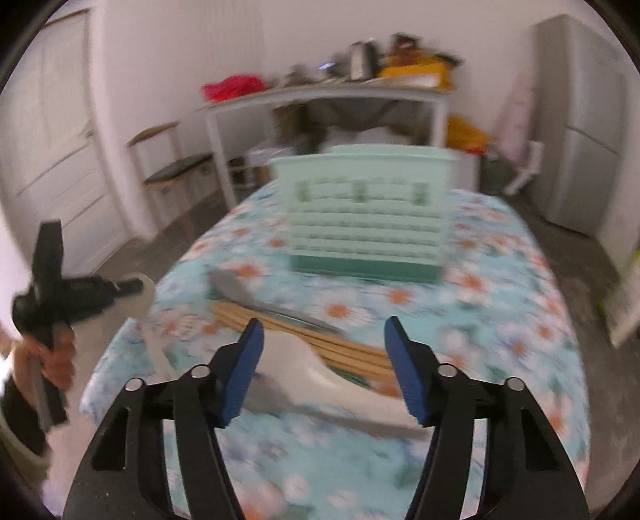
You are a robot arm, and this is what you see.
**Pick the farther one: the grey metal spoon @ (240,292) or the light wooden chopsticks @ (306,335). Tell me briefly.**
The grey metal spoon, by depth.

**Pick the farther one: the pale mint perforated plastic basket @ (363,212) or pixel (361,88). Tell me briefly.**
Pixel (361,88), by depth.

**Pick the farther one: pixel (368,186) or pixel (487,98). Tell me briefly.**
Pixel (487,98), by depth.

**Pick the farther one: pixel (214,113) or pixel (463,317). Tell me briefly.**
Pixel (214,113), by depth.

**Under 360 mm from the camera, pixel (524,354)? Return a boolean.**
true

**Let me know the depth of pixel (477,330). Tell me briefly.**
It's 204 mm away.

**How far is the grey metal spoon @ (240,292) to pixel (477,330)? Tell me briefly.**
That's roughly 260 mm.

